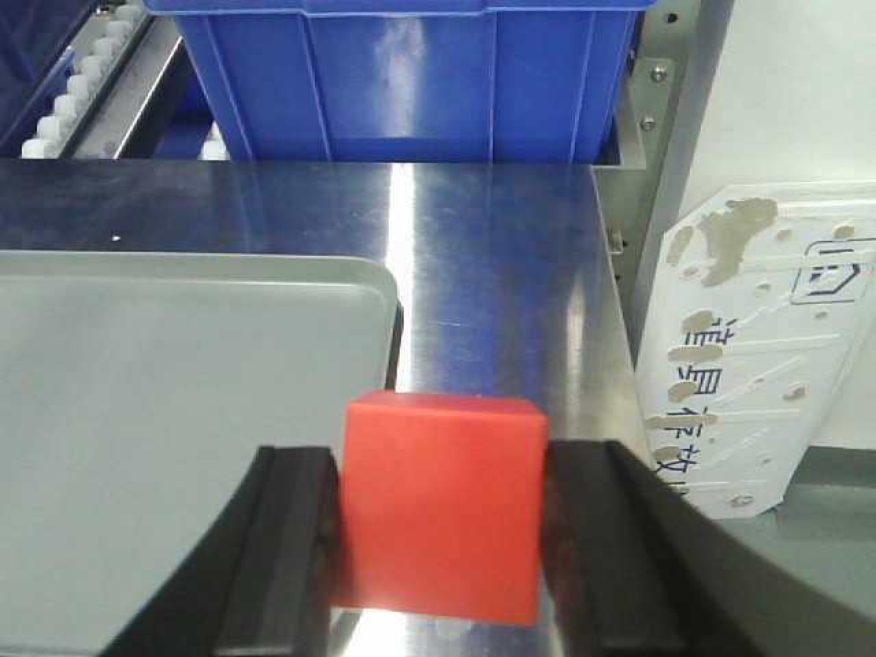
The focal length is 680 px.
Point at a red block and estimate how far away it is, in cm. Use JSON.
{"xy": [442, 504], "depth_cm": 10.5}
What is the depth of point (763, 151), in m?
0.78
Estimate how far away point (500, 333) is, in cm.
41.2
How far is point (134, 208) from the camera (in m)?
0.52
